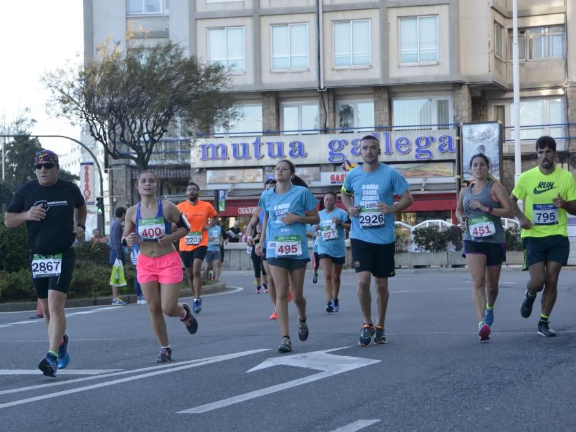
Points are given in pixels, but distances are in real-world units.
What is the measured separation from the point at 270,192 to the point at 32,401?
11.6ft

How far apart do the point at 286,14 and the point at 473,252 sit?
35736 mm

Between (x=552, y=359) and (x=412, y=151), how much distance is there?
117 ft

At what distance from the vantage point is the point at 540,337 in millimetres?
9503

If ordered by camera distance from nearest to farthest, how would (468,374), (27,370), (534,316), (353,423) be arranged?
1. (353,423)
2. (468,374)
3. (27,370)
4. (534,316)

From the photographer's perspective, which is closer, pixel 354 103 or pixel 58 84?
pixel 58 84

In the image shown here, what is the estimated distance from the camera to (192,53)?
146ft

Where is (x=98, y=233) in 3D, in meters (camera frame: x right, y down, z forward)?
(-6.44, 0.59, 34.27)

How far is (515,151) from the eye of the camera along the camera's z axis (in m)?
38.3

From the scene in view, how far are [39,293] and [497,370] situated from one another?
396 cm

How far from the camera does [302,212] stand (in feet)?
32.3

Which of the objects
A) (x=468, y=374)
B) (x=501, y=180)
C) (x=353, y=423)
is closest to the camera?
(x=353, y=423)

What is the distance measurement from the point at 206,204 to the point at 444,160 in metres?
28.8

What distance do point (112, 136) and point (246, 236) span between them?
32.1 m

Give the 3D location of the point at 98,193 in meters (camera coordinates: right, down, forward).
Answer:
(-13.20, -1.54, 70.41)

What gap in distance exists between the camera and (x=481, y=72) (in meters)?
43.1

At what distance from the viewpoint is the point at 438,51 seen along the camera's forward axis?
1684 inches

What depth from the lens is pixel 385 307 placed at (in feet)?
31.4

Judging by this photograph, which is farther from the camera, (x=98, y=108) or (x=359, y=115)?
(x=359, y=115)

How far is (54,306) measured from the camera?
28.1 ft

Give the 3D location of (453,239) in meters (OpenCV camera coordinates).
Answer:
(5.44, 0.79, 32.94)

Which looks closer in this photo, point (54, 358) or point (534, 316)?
point (54, 358)

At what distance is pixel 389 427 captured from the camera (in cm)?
552
